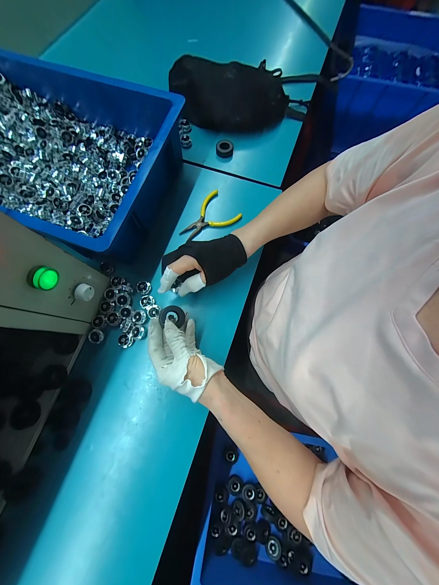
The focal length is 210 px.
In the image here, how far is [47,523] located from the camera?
1.025 ft

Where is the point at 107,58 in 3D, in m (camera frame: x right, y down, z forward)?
(-0.405, -0.846, 0.763)

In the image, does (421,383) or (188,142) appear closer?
(421,383)

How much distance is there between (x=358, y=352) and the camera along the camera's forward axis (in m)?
0.198

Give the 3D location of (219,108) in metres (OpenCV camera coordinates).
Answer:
(0.000, -0.389, 0.446)

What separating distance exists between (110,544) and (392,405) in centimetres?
40.5

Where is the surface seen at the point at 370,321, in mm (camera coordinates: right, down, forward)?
(139, 27, 194)

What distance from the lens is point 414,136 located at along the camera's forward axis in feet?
0.673

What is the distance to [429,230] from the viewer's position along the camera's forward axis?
0.545 feet

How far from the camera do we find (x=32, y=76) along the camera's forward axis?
1.351 ft

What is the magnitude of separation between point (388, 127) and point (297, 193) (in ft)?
3.297

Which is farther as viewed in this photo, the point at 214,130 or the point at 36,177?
the point at 214,130

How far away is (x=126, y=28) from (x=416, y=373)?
109.7 cm

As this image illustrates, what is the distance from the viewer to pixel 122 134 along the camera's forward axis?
0.448m

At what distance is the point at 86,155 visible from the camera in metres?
0.436

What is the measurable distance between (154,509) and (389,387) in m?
0.342

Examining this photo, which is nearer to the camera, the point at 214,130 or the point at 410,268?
the point at 410,268

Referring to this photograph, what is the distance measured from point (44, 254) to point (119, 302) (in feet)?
0.416

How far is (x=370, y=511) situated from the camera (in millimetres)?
183

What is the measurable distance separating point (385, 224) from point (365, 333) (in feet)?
0.347

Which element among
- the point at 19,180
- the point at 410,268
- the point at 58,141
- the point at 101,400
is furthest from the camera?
the point at 58,141

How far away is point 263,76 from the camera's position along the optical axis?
0.473m

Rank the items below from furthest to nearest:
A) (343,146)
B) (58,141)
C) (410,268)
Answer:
(343,146)
(58,141)
(410,268)
